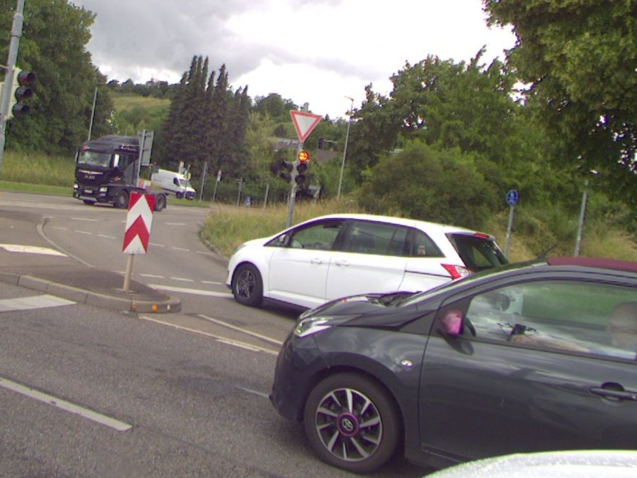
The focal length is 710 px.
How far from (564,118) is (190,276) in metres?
7.22

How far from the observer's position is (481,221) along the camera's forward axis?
2796cm

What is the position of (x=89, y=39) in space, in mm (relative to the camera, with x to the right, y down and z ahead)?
(-20641, -17328, 60556)

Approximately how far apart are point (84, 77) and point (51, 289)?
65.3 meters

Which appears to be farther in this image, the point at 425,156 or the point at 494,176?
the point at 494,176

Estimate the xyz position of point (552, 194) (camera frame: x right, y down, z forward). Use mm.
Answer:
(11201, -2179, 37606)

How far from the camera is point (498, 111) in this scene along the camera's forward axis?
35.9 meters

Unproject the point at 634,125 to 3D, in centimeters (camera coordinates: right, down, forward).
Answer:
(507, -182, 1272)

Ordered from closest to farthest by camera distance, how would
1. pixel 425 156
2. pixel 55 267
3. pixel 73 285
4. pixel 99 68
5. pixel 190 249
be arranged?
pixel 73 285 → pixel 55 267 → pixel 190 249 → pixel 425 156 → pixel 99 68

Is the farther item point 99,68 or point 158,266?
point 99,68

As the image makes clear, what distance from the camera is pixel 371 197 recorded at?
90.0 feet

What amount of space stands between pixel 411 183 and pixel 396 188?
61 cm

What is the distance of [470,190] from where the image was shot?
27.5 metres

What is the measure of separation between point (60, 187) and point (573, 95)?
1700 inches

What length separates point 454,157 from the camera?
2934cm

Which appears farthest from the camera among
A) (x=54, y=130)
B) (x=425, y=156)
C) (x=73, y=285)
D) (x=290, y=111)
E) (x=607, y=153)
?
(x=54, y=130)

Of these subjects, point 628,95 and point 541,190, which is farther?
point 541,190

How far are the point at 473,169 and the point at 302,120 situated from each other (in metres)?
12.8

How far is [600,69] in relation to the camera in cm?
1029

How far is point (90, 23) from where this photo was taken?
58.8 meters

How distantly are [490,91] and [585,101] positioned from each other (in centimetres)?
2571

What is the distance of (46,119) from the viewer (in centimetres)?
5835

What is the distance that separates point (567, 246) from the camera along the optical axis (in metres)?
30.1
